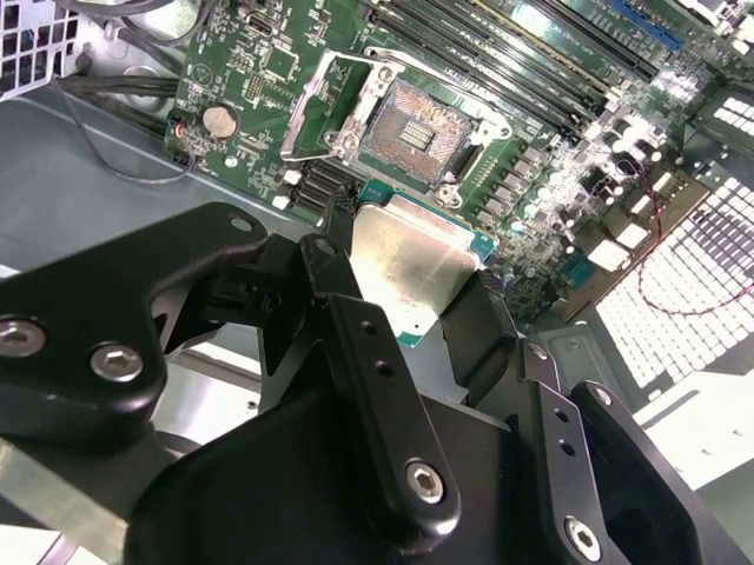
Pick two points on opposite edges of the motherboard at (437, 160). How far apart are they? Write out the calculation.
True span: about 31.0 cm
Edges: (199, 160), (682, 160)
Span in pixels = 682 - 199 = 483 px
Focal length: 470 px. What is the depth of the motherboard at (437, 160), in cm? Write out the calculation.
Depth = focal length * true span / span in pixels = 470 * 31.0 / 483 = 30.2 cm
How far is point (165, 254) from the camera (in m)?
0.09
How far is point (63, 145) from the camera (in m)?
0.27
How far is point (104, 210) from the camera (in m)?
0.24
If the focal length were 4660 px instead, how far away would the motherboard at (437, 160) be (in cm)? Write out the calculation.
Depth = focal length * true span / span in pixels = 4660 * 31.0 / 483 = 299.1 cm
